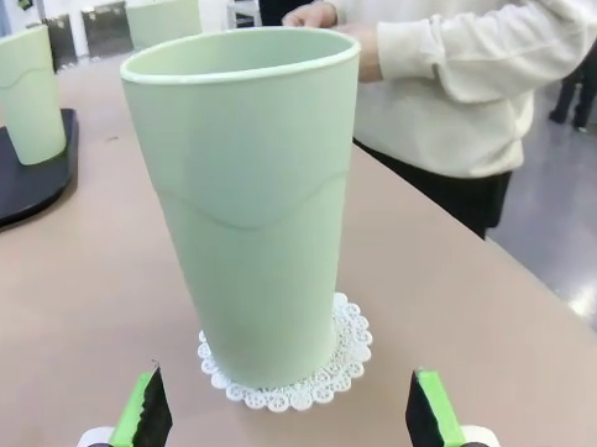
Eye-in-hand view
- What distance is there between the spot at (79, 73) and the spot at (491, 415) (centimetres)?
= 100.1
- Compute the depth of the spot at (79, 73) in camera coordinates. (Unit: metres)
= 0.881
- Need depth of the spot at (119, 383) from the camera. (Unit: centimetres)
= 21.8
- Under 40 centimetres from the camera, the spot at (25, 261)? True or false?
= True
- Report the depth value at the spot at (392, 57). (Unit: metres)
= 0.511
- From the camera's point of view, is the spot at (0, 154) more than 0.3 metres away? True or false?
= True
